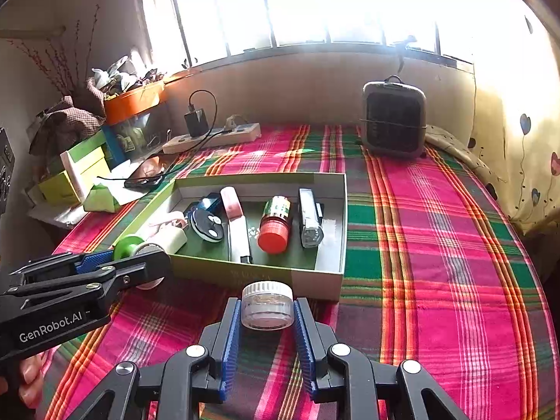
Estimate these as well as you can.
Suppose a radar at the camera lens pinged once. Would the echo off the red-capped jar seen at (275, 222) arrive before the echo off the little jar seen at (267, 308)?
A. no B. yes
A. no
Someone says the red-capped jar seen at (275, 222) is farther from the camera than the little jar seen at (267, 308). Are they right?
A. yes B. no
A. yes
